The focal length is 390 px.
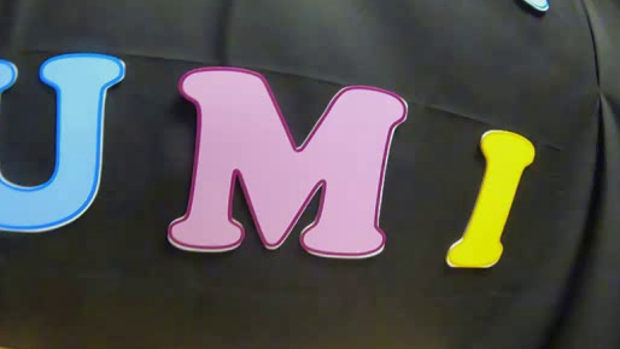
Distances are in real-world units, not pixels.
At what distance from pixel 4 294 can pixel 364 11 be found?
33.47 inches

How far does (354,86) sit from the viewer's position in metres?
0.609

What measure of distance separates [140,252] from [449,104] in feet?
1.979

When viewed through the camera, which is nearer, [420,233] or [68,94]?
[68,94]

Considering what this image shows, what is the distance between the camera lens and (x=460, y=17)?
25.22 inches

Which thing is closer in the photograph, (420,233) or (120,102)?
(120,102)

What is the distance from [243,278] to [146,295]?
6.59 inches

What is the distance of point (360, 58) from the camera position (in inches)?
23.98

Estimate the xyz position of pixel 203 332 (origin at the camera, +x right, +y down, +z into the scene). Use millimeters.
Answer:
(-179, 320, 614)

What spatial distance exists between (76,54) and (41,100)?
97mm

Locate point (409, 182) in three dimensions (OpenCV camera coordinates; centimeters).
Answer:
(17.6, 1.3, 66.2)

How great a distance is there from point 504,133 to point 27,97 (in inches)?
33.22

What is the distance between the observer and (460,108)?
0.668 meters

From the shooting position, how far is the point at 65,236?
507 mm

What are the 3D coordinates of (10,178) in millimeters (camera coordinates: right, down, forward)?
(-455, -7, 464)

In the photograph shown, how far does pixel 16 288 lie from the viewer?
0.498 m

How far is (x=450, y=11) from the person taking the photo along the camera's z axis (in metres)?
0.635

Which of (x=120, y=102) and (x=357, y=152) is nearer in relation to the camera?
(x=120, y=102)

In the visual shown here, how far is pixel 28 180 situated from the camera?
1.556ft

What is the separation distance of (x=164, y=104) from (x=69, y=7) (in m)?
0.242

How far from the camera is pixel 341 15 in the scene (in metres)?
0.592
